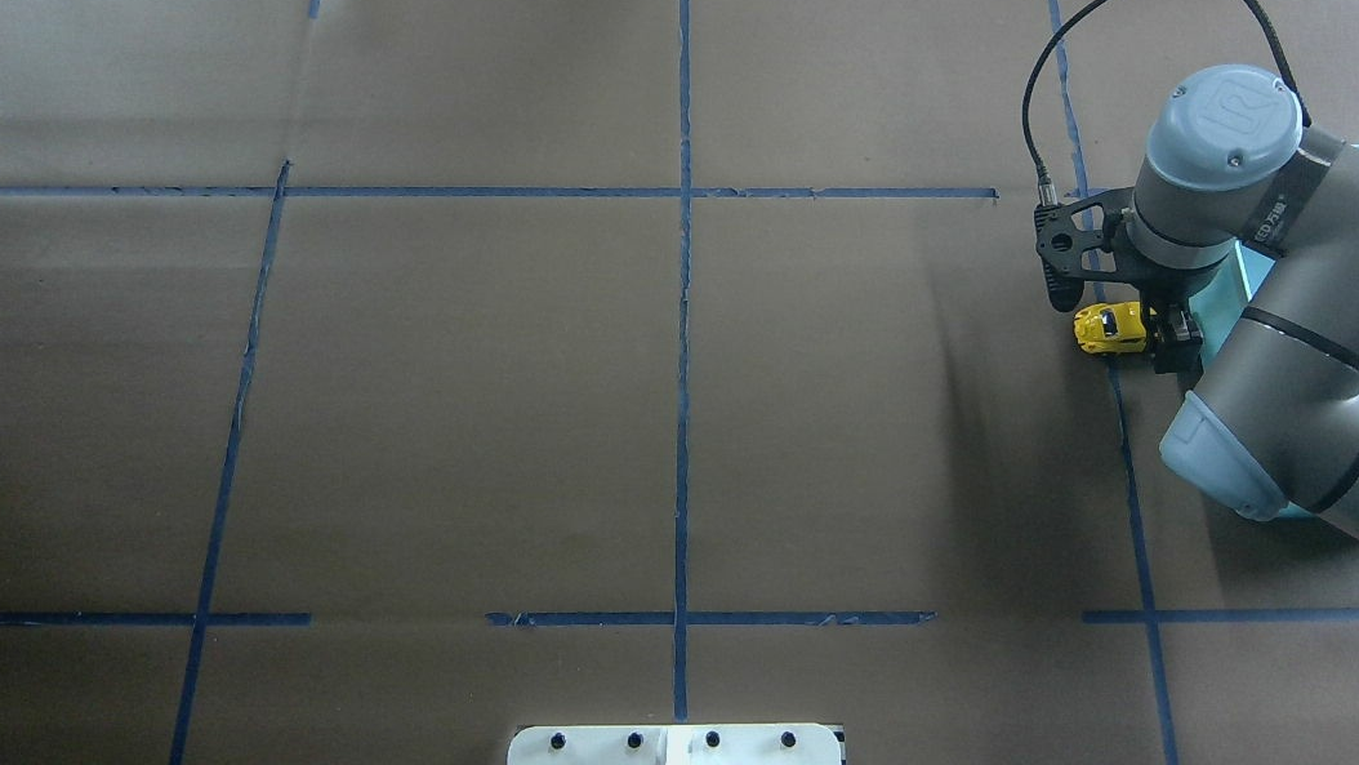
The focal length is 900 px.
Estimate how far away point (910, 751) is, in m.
0.722
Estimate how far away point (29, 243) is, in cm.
87.1
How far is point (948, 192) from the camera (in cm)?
89.7
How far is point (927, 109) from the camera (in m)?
0.935
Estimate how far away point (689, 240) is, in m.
0.882
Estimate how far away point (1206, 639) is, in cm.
75.7
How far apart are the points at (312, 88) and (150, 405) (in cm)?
35.0
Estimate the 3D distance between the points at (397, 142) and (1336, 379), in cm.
81.2
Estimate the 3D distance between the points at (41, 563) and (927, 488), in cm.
76.2
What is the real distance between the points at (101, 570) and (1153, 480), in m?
0.912
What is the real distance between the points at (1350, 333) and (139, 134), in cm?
104.2
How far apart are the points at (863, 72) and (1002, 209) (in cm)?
20.4
